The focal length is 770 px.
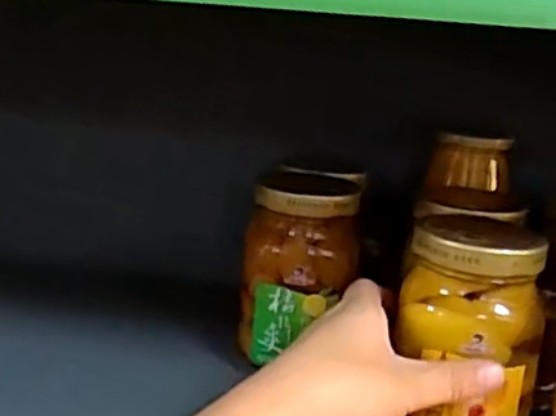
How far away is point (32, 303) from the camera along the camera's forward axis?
87.0cm

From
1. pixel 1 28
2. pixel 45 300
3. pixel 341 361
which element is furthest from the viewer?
pixel 45 300

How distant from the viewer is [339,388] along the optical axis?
13.97 inches

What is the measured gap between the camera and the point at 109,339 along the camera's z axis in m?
0.925

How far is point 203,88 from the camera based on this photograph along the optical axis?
0.931m

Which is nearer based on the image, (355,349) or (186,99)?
(355,349)

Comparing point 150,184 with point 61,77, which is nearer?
point 61,77

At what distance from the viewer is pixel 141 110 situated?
90.2 cm

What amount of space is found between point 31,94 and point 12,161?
7.6 cm

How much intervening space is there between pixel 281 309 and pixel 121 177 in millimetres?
460

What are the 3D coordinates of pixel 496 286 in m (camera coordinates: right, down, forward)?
(0.118, 0.043, 0.424)

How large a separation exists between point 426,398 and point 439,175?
0.249 metres

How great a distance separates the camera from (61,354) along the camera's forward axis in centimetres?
89.6

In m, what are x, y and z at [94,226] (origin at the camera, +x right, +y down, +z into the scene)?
(-0.217, 0.021, 0.900)

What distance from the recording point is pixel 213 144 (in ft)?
3.142

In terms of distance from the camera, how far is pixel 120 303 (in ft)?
3.042

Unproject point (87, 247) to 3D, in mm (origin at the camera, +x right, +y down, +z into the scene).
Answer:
(-225, 47, 897)

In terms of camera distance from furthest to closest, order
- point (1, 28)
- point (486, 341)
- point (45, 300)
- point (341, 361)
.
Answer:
point (45, 300) → point (1, 28) → point (486, 341) → point (341, 361)

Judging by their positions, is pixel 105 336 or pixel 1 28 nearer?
pixel 1 28

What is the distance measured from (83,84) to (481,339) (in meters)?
0.588

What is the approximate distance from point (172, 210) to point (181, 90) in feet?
0.482

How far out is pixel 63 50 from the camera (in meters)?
0.828

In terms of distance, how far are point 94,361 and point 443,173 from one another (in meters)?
0.527
